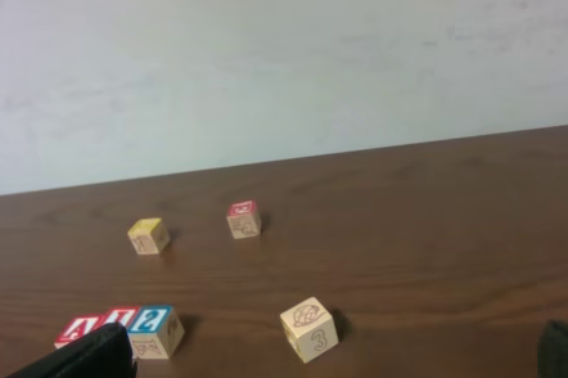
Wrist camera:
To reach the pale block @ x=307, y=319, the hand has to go left.
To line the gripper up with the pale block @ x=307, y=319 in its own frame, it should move 2 centimetres to the left and 13 centimetres down.
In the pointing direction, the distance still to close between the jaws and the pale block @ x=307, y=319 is 17 centimetres.
